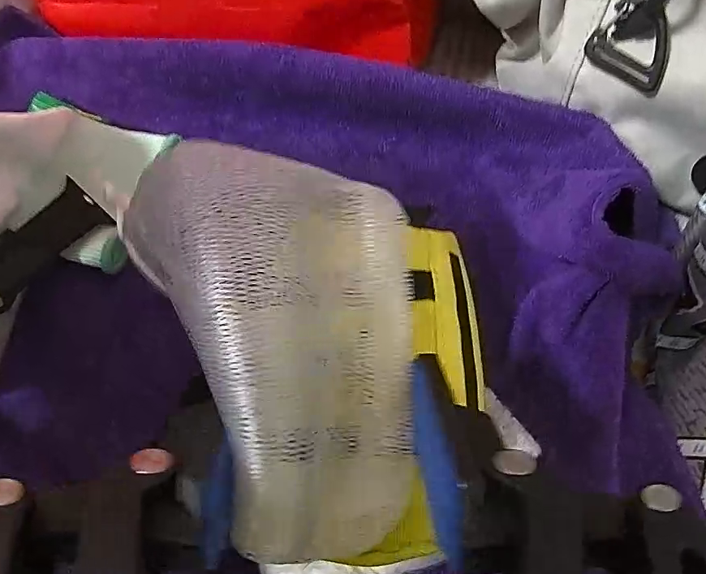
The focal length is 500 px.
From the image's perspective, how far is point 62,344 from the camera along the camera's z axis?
0.559 ft

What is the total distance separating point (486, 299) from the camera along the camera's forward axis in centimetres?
17.8

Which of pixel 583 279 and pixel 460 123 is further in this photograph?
pixel 460 123

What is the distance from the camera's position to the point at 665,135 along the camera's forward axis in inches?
6.46

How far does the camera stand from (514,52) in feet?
0.696

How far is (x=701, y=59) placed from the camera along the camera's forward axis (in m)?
0.138

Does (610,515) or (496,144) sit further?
(496,144)

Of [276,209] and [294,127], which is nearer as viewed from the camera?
[276,209]

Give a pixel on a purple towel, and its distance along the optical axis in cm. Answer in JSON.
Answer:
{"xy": [323, 110], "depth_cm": 20.8}

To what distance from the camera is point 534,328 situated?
168 mm

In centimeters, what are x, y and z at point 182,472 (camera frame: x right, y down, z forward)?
(-2.9, 3.3, 7.9)

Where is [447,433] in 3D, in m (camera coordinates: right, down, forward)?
(0.018, 0.028, 0.092)

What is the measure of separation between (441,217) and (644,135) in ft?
0.300

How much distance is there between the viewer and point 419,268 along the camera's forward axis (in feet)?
0.506

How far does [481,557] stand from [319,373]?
0.050 meters

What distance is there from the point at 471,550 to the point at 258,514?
46mm

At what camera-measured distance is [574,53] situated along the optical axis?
0.553 feet

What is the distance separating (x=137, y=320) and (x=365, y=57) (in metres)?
0.146

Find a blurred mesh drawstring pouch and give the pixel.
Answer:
(299,305)
